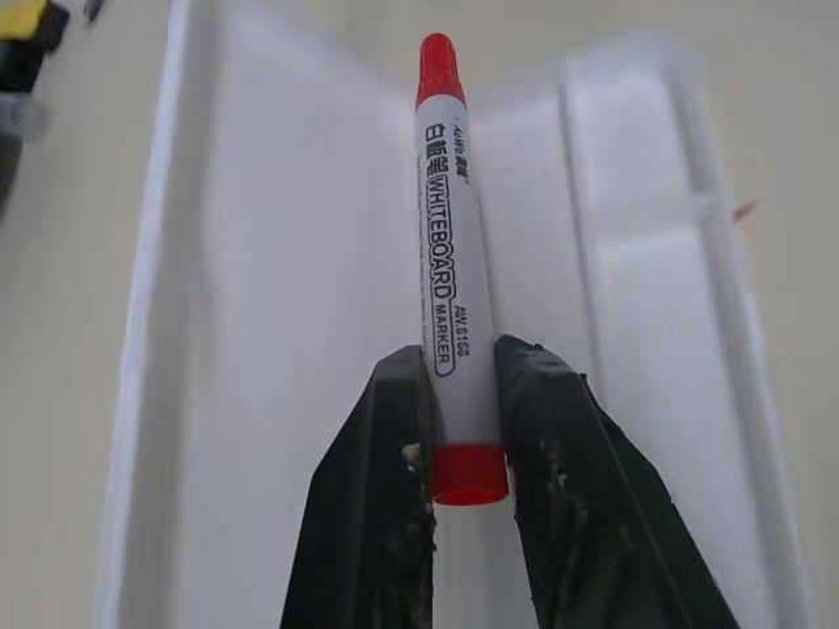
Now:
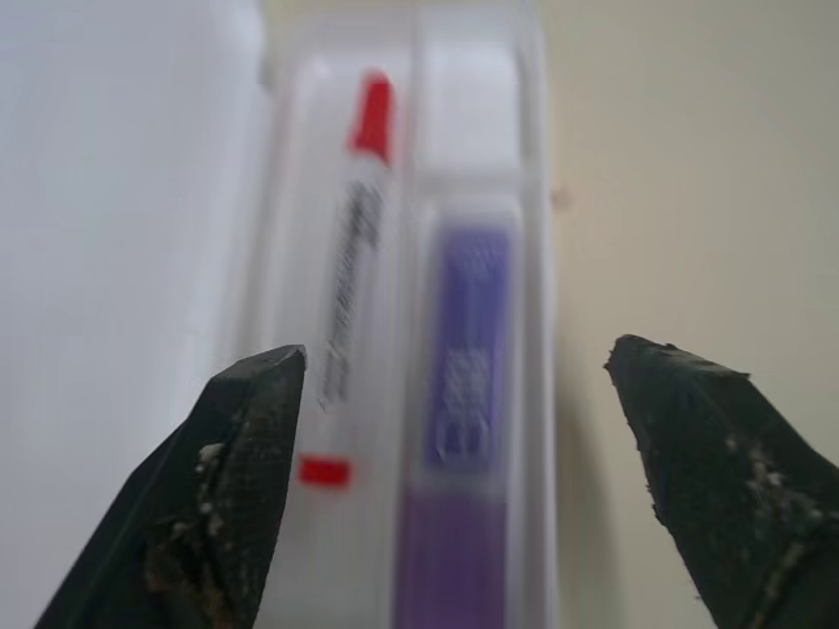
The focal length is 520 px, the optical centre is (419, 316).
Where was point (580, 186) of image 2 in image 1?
[765, 201]
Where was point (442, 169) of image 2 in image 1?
[610, 211]
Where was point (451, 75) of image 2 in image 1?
[602, 113]
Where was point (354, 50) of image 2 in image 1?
[501, 110]
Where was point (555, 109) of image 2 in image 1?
[721, 123]
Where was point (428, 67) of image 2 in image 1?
[576, 110]
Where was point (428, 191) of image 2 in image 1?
[599, 236]
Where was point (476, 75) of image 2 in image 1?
[628, 107]
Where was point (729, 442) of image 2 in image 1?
on the gripper
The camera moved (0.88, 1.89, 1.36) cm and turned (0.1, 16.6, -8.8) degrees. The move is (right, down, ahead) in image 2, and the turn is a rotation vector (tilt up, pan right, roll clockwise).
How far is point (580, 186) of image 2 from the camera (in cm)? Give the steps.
Match in image 1: (765, 201)
Lens distortion: small
With the camera's turn undone = (765, 201) rotated by (-0.1, -16.6, 8.8) degrees = (590, 254)
Disparity in y = 254 - 186 = 68 px
Pixels from centre = 254 - 316 = -62 px
Depth = (focal length * move down - pixels from centre * move ahead) / disparity = (520 * 1.89 - (-62) * 1.36) / 68 = (982.8 - (-84.32)) / 68 = 1067.12 / 68 = 15.7 cm
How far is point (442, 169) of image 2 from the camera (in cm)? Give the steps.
Match in image 1: (610, 211)
Lens distortion: small
With the camera's turn undone = (610, 211) rotated by (-0.1, -16.6, 8.8) degrees = (465, 236)
Disparity in y = 236 - 169 = 67 px
Pixels from centre = 236 - 316 = -80 px
Depth = (focal length * move down - pixels from centre * move ahead) / disparity = (520 * 1.89 - (-80) * 1.36) / 67 = (982.8 - (-108.8)) / 67 = 1091.6 / 67 = 16.3 cm
